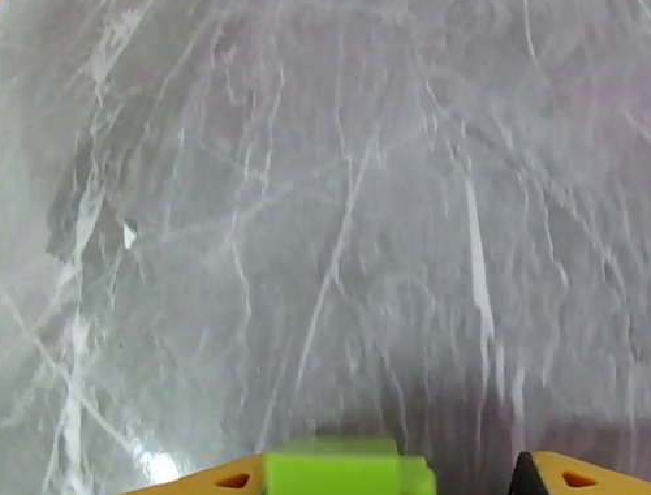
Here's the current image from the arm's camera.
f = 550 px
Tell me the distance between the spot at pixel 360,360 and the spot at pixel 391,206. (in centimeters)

About 3.2 centimeters.

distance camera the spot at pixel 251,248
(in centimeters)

About 11.9 centimeters.

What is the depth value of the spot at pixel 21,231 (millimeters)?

About 136 millimeters.

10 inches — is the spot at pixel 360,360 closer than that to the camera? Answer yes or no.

Yes.

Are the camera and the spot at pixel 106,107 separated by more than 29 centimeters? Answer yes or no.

No.

